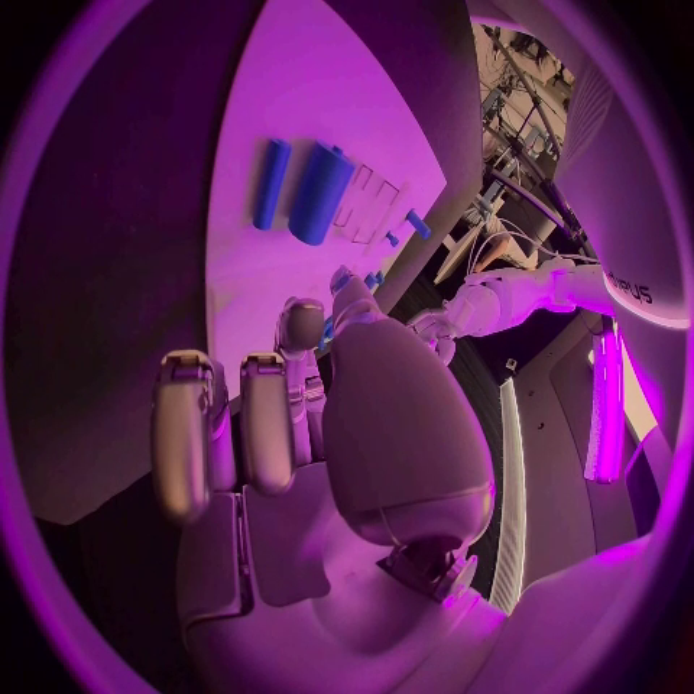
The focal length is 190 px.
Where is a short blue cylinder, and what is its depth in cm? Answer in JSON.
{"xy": [278, 152], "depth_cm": 8.8}
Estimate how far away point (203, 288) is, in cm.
13.3
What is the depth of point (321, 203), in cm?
12.5
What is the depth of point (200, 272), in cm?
12.2
